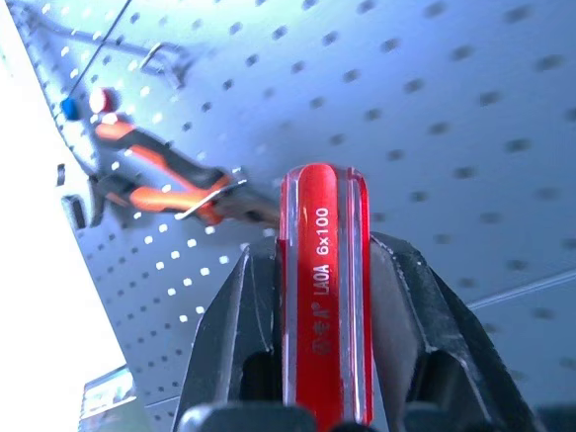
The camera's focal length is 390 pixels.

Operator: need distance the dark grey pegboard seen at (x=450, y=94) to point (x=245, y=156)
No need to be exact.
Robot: about 12 cm
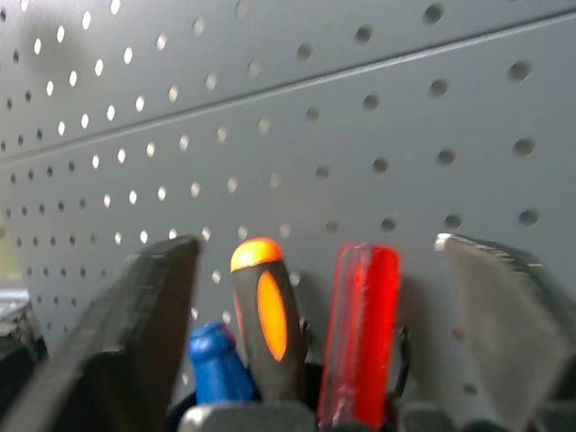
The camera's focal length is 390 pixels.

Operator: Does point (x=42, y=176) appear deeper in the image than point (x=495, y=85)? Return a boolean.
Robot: true
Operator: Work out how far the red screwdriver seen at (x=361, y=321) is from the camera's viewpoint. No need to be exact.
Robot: about 13 cm
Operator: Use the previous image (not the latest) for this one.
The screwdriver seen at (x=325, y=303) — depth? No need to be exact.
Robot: about 9 cm
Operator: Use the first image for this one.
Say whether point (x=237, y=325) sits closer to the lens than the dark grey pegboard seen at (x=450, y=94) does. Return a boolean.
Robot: true
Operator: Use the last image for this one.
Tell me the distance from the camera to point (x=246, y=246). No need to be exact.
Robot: about 16 cm
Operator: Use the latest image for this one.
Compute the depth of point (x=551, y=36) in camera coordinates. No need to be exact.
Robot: about 12 cm
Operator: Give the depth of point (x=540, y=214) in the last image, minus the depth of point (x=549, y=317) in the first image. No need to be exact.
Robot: -4 cm
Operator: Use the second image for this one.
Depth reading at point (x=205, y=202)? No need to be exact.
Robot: about 20 cm
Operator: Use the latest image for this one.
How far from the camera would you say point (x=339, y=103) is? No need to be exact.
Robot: about 15 cm
